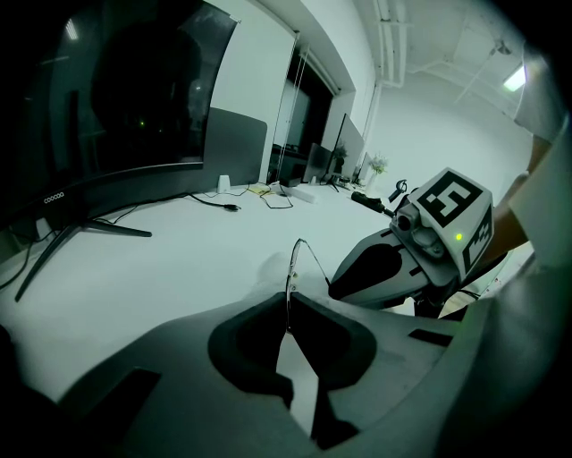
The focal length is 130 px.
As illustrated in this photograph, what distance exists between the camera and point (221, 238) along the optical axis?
246 mm

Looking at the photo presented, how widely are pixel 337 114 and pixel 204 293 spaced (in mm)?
1808

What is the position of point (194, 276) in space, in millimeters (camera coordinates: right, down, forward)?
(-133, 68, 165)

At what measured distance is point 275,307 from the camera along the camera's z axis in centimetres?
8.7

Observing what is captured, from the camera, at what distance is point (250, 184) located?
1.846 feet

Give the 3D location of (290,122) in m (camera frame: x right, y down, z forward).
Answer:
(0.024, -0.939, 1.011)

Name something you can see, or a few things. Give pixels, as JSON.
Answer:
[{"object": "glasses", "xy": [292, 268]}]

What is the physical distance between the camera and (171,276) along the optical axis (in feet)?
0.498

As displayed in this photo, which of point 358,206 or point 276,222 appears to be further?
point 358,206

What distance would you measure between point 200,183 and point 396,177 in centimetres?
292.8

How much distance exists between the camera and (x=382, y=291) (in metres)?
0.114

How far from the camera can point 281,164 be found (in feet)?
3.613

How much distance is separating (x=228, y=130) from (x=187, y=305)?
1.455ft

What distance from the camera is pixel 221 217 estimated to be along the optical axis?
30.3 centimetres

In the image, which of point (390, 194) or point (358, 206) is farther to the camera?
point (390, 194)

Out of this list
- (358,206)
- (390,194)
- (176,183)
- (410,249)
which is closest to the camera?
(410,249)

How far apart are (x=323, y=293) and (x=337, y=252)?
0.128 metres

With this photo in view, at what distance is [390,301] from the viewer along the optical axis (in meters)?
0.109
